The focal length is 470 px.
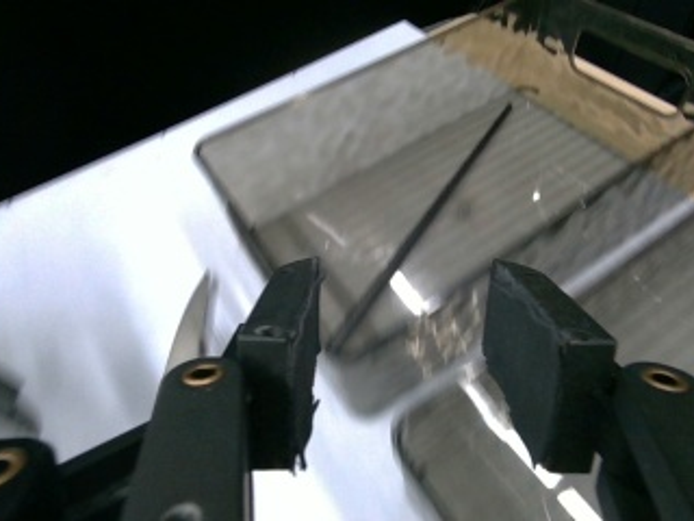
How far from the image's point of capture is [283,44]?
0.546 meters

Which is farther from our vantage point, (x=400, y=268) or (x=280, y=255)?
(x=280, y=255)

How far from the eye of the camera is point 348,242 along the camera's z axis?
0.299 metres

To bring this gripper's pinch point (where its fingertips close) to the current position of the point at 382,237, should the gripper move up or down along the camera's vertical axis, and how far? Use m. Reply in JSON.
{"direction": "up", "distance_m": 0.023}

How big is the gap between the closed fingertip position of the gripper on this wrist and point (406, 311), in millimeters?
154

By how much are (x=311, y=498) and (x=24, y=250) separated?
0.269 meters

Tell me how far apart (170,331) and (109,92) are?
33.4cm

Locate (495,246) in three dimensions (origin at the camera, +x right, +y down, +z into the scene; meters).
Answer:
(0.089, -0.008, 0.279)

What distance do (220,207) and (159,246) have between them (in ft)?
0.159

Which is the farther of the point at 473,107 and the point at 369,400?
the point at 473,107

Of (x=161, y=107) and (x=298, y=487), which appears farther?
(x=161, y=107)

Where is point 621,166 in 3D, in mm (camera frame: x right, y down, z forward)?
(180, -62, 303)

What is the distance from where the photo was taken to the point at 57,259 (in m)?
0.325

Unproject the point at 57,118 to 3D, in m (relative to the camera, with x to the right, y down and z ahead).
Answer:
(-0.294, -0.144, 0.481)

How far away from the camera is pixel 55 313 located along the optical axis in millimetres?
298

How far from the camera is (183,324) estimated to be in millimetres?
274

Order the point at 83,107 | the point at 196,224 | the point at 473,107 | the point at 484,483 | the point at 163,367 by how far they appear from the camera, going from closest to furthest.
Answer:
the point at 484,483
the point at 163,367
the point at 196,224
the point at 473,107
the point at 83,107

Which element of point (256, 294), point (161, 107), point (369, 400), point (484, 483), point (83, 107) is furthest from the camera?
point (161, 107)

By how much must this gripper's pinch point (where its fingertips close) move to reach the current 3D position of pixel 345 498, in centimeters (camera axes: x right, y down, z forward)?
(-1.2, 9.9, 10.0)

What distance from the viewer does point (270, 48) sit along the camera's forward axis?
54.2 cm

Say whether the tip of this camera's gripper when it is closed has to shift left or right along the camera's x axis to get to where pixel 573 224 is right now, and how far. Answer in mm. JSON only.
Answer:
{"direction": "right", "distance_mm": 89}

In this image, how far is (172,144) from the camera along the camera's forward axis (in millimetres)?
384

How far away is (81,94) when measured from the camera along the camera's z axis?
1.569ft

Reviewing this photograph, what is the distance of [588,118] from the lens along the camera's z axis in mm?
329

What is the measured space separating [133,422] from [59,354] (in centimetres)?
7.2

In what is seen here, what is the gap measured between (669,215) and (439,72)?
0.554 ft

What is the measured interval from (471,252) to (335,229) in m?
0.088
